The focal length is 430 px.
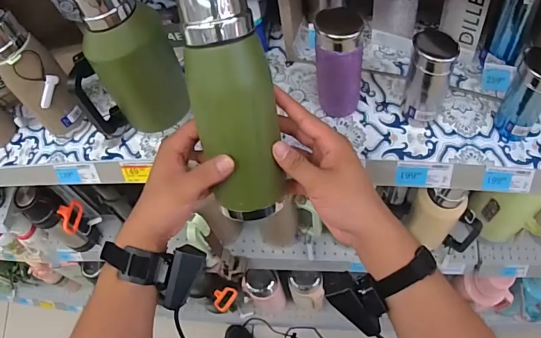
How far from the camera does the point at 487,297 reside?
1.060m

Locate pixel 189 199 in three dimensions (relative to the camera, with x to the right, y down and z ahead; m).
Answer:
(-0.076, 0.028, 0.396)

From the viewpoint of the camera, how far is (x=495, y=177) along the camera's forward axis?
0.537 metres

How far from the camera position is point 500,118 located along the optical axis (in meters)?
0.538

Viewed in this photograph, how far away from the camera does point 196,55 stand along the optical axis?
36.1 centimetres

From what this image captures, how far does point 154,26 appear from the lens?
486 millimetres

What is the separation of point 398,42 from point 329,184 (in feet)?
1.047

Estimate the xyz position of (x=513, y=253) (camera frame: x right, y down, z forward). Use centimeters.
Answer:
(60.0, 18.6, 91.4)

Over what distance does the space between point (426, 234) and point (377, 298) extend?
21.13 inches

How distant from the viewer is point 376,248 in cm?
39.4

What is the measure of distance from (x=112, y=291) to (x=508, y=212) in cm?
88.2

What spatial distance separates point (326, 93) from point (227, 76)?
218mm

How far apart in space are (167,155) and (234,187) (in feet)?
0.256

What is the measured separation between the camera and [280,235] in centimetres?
98.8

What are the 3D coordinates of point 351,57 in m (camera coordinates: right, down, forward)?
(0.093, -0.130, 0.478)

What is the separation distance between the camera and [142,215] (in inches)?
16.18

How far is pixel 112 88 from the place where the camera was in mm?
510

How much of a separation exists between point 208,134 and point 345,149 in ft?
0.428
